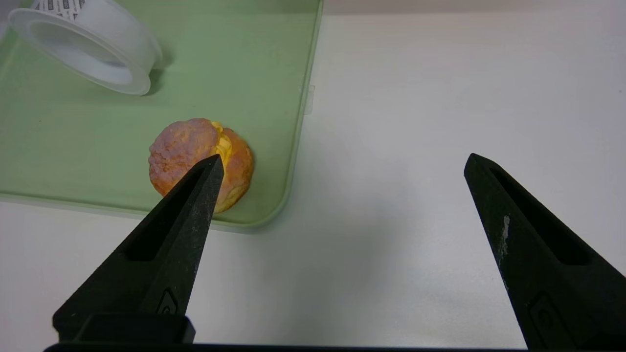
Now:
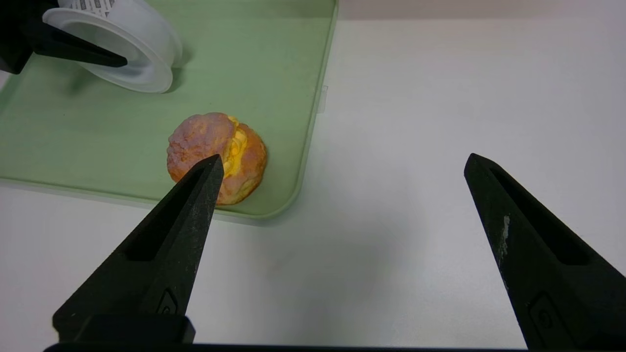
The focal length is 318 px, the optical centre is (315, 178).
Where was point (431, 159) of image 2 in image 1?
[422, 160]
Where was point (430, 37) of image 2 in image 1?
[418, 33]
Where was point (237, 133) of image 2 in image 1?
[221, 140]
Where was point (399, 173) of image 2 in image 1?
[390, 176]
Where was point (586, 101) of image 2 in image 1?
[577, 96]
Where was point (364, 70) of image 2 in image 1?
[351, 68]
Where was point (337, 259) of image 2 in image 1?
[329, 266]
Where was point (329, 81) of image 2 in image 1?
[315, 80]
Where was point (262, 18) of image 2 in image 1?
[245, 15]
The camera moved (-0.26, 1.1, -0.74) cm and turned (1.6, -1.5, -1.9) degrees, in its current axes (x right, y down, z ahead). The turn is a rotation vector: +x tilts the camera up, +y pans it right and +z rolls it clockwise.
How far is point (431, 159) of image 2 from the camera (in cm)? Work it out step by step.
Match in image 1: (422, 160)
Lens distortion: small
Corrected for the turn = (422, 160) rotated by (-1.6, 1.5, 1.9) degrees = (432, 172)
Shift in y = 172 - 159 = 13 px
Pixels from centre = 172 - 178 = -6 px
Depth = (focal length * move down - pixels from centre * move ahead) / shift = (318 * 1.1 - (-6) * (-0.74)) / 13 = (349.8 - 4.44) / 13 = 345.36 / 13 = 26.6 cm
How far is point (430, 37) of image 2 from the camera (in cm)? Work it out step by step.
Match in image 1: (418, 33)
Lens distortion: small
Corrected for the turn = (418, 33) rotated by (-1.6, 1.5, 1.9) degrees = (431, 46)
Shift in y = 46 - 37 = 9 px, too small to triangulate
Depth by eye ≈ 30.2 cm
